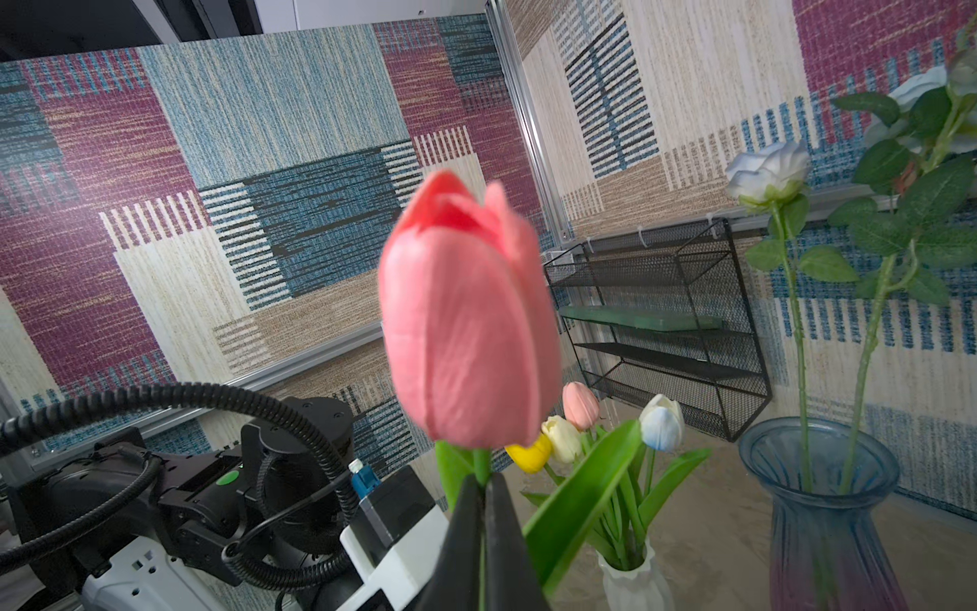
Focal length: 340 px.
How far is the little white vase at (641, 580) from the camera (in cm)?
30.7
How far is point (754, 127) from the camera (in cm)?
46.7
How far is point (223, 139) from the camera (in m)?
0.603
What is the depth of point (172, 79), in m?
0.573
